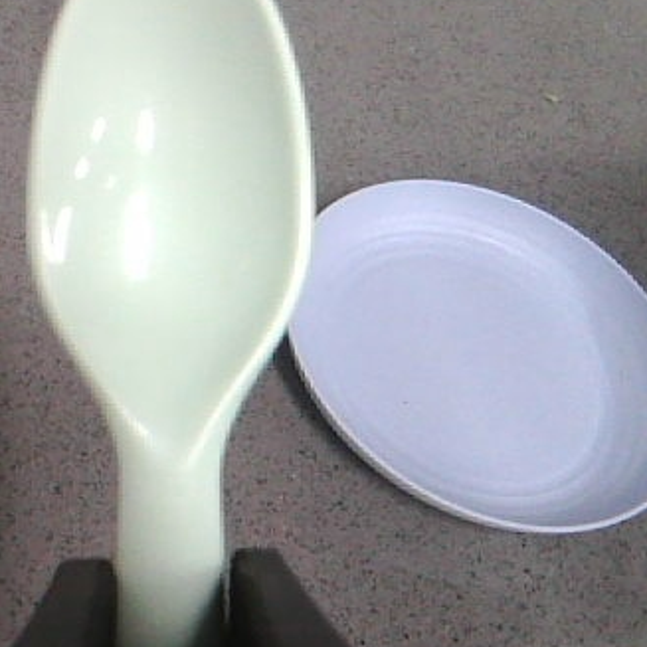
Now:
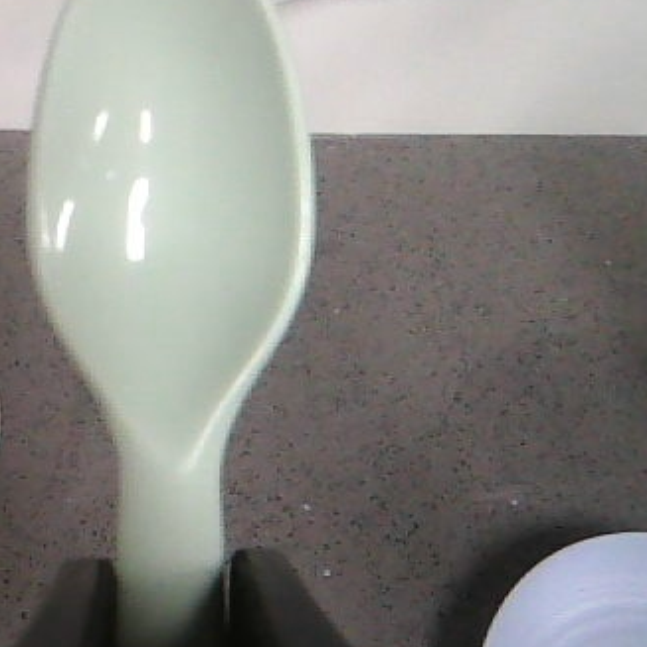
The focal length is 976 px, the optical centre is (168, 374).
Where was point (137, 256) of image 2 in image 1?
moved
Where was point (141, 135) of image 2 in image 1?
moved
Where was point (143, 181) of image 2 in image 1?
moved
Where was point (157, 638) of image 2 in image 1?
moved
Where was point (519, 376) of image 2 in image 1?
[365, 98]
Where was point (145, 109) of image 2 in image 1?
moved
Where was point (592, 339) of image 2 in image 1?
[431, 77]
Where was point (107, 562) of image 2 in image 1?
on the gripper
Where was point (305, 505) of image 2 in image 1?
hidden
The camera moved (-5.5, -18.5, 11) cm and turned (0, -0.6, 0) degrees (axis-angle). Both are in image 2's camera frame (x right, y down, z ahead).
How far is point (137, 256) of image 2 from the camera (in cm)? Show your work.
In image 1: it moved, so can't triangulate
Depth by eye ≈ 13.0 cm
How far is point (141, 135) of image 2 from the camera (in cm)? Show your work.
In image 1: it moved, so can't triangulate
Depth by eye ≈ 13.5 cm
